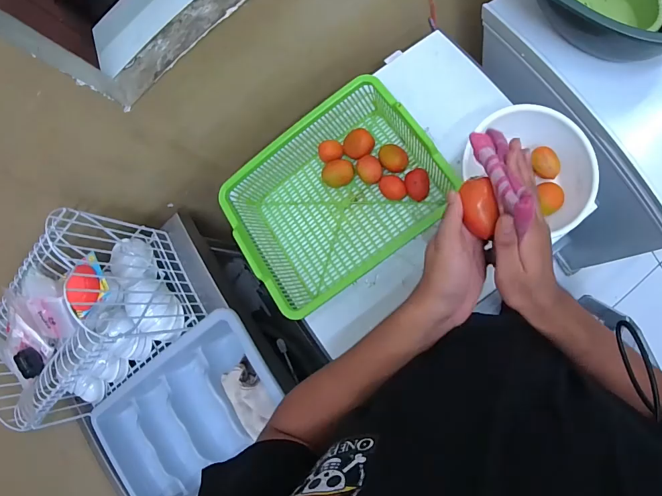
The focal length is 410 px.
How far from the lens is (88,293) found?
1.778ft

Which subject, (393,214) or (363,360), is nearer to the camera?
(363,360)

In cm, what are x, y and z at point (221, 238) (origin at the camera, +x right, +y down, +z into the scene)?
(-25.1, -2.2, 92.3)

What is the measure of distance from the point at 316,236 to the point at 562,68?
538 millimetres

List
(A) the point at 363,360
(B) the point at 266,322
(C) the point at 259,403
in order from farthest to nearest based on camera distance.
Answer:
(B) the point at 266,322, (C) the point at 259,403, (A) the point at 363,360

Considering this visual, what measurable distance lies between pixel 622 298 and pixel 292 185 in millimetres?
1184

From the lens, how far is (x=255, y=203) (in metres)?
0.75

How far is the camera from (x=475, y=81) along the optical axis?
0.65 meters

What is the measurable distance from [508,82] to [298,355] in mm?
770

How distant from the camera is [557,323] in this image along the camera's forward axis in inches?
14.06

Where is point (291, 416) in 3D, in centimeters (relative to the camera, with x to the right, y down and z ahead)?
(-4.5, 17.5, 40.4)

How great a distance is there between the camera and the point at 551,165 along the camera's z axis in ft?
1.88

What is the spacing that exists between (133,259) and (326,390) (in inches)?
19.52

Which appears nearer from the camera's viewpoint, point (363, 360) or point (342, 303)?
point (363, 360)

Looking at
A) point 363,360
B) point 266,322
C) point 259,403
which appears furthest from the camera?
point 266,322

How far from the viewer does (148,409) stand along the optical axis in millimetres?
741

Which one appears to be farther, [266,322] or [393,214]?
[266,322]

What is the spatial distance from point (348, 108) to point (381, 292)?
0.32 meters

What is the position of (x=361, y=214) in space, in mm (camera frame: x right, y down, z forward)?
(53, -58, 702)

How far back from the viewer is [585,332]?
1.149ft

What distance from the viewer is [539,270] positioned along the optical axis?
351 millimetres

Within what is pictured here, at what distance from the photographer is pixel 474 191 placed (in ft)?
1.22

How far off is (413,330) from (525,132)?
1.313ft
